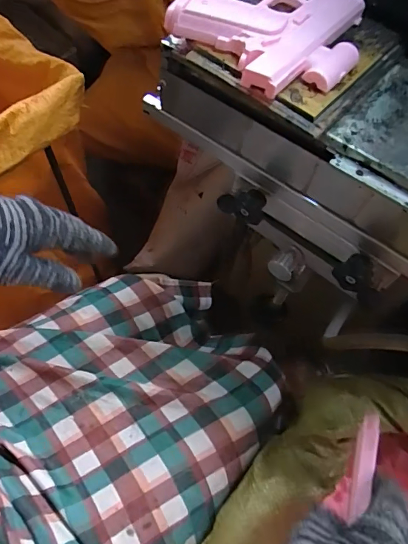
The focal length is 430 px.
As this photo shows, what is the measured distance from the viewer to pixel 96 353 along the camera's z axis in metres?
0.463

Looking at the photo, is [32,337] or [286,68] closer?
[286,68]

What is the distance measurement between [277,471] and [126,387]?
162 millimetres

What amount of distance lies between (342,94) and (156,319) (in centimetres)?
32.0

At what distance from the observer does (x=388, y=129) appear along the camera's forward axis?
0.290 metres

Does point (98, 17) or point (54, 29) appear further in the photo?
point (54, 29)

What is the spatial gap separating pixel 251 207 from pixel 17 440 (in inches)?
12.14

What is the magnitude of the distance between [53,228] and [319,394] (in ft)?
1.000

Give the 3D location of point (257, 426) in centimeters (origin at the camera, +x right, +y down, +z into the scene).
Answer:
(5.2, 15.1, 44.5)

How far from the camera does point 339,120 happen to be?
11.29 inches

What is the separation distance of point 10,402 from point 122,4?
0.722m

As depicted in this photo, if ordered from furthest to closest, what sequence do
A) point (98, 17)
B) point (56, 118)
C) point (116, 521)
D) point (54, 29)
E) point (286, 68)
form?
1. point (54, 29)
2. point (98, 17)
3. point (56, 118)
4. point (116, 521)
5. point (286, 68)

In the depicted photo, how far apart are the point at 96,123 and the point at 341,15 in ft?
2.503

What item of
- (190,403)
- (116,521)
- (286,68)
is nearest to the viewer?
(286,68)

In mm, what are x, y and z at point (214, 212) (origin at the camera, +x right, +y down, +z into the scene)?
(18, -109, 768)

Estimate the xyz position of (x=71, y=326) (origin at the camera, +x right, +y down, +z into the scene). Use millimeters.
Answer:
(-148, 59, 481)

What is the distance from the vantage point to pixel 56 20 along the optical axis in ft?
3.873

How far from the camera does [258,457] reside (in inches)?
17.04

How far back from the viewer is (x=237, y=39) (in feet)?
0.923

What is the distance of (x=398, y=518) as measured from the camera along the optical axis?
0.972 ft

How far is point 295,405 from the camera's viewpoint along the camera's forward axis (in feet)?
1.716

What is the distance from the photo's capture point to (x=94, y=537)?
377mm

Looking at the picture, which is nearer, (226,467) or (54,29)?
(226,467)
